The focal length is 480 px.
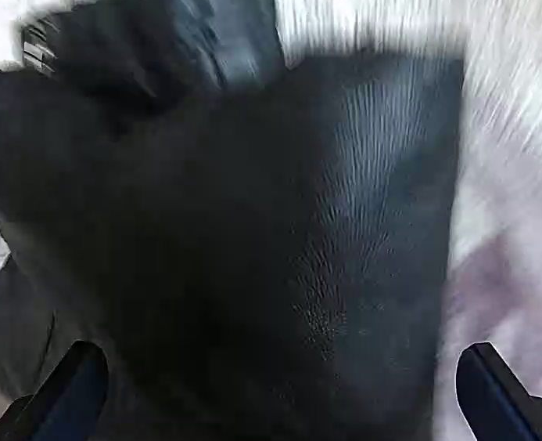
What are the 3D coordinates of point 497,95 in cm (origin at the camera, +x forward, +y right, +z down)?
(14.4, 7.5, -4.1)

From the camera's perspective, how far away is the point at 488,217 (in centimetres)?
15.8

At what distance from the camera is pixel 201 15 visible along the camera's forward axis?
0.666 ft

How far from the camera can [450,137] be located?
6.16 inches

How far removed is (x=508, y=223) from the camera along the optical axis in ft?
0.503

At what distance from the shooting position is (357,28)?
165 millimetres

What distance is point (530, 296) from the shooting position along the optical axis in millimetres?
155

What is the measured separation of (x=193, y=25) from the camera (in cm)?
20.5

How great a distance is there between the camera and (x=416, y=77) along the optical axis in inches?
5.91

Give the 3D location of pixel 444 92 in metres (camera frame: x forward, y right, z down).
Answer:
(0.150, 0.058, -0.043)

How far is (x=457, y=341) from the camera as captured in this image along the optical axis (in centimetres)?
18.0

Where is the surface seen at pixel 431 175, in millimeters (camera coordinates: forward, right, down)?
(160, 55, -15)
